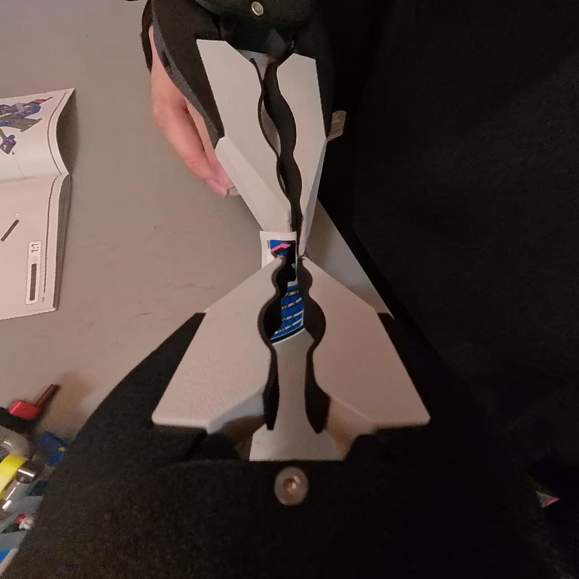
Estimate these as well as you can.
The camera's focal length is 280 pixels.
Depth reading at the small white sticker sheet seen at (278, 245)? Estimated at 0.148 meters.
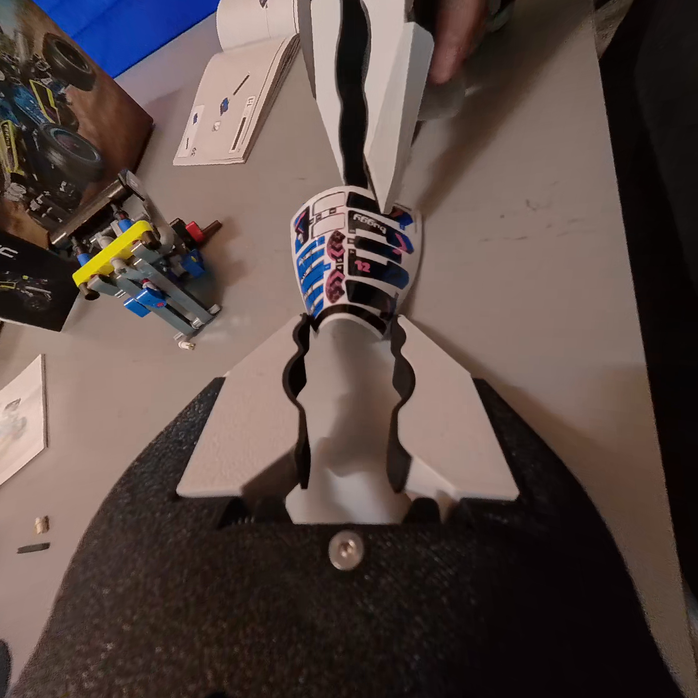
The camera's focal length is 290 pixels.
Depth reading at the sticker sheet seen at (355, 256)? Estimated at 0.135 meters.
